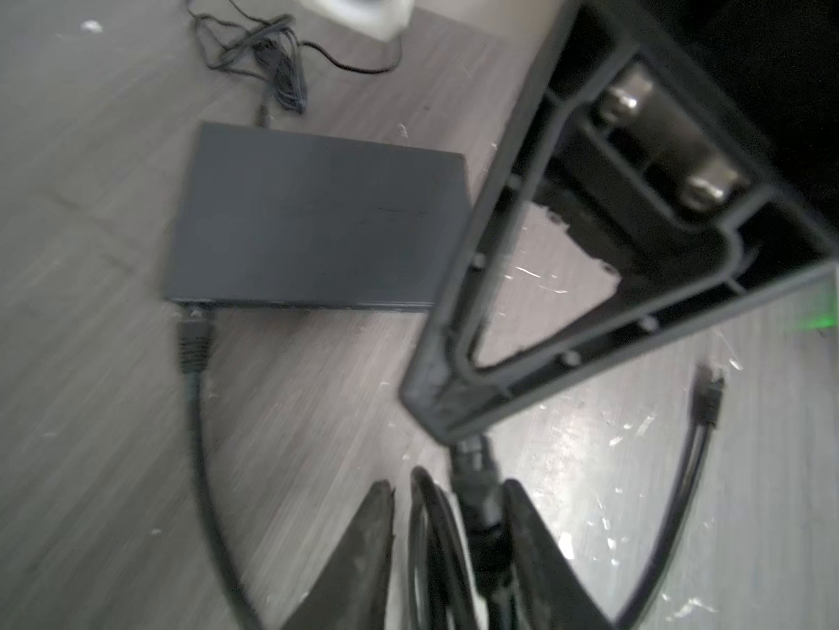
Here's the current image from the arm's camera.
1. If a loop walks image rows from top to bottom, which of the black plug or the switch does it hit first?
The switch.
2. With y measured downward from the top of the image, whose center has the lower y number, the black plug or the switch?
The switch.
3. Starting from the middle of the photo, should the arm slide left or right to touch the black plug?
Left.
